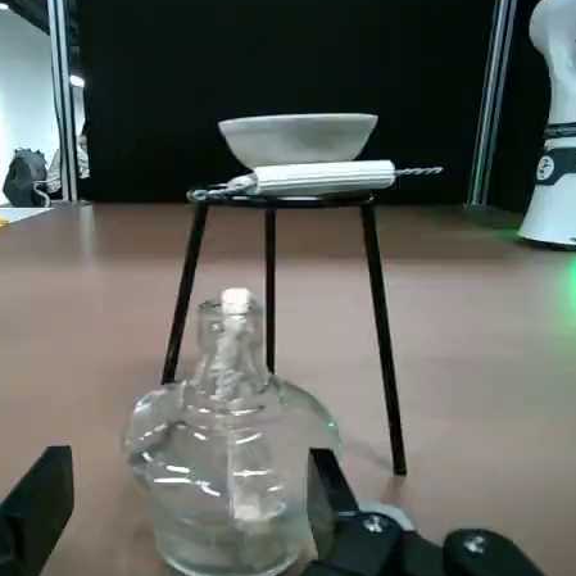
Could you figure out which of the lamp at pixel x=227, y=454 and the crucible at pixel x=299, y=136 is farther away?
From the camera's viewpoint, the farther of the lamp at pixel x=227, y=454 and the crucible at pixel x=299, y=136 is the crucible.
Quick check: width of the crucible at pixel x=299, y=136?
The true width of the crucible at pixel x=299, y=136 is 0.018 metres.
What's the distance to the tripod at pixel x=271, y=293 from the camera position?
Looking through the camera, the tripod at pixel x=271, y=293 is about 0.296 metres away.
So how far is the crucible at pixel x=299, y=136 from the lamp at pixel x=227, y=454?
The actual distance between the crucible at pixel x=299, y=136 and the lamp at pixel x=227, y=454 is close to 0.119 metres.
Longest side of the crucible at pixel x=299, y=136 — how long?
Measured end to end, the crucible at pixel x=299, y=136 is approximately 0.058 metres.
